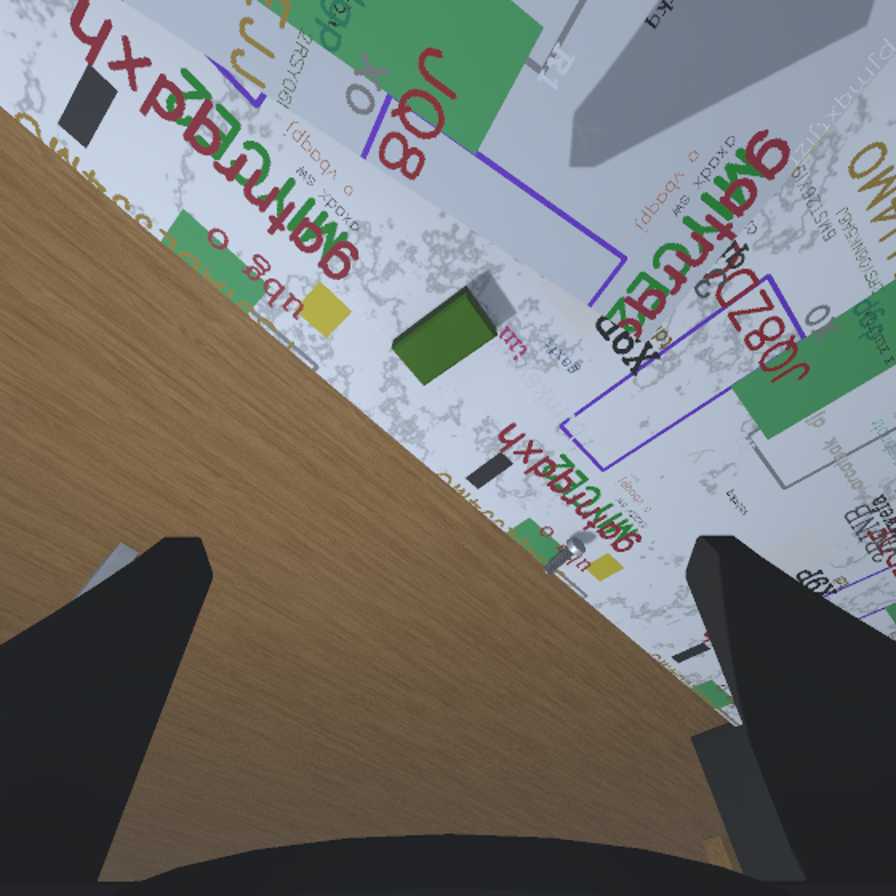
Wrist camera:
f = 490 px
Distance and direction, both horizontal and vertical, from the gripper's aim to the block (inches)? Format: JSON Positive means left and up.

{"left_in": 0.0, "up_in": 0.3}

What's the hand-relative offset to the bolt (inches)? Format: JSON Positive means left and up and forward.

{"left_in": -2.7, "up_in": -5.0, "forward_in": 5.3}

How much should the end effector move right or left, up or down, and forward or back to get to the spot at x=442, y=304 (inches)? Format: JSON Positive means left and up and forward.

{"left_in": 0.1, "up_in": 0.7, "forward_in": 5.2}

Report the distance the block lies ahead of the fingertips along the gripper's heading. (Unit: inches) Format: JSON

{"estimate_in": 4.9}

To point my fingers straight at the spot at x=620, y=72, up or down in my image? Format: JSON

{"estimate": "up"}

